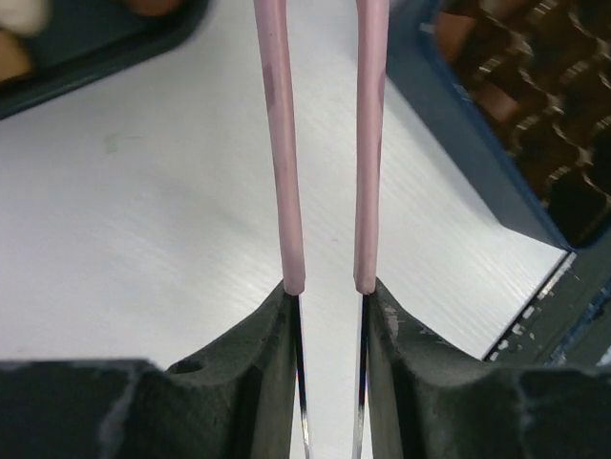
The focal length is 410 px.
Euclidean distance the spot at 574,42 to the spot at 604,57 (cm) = 2.2
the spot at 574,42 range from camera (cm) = 22.3
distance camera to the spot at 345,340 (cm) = 28.8
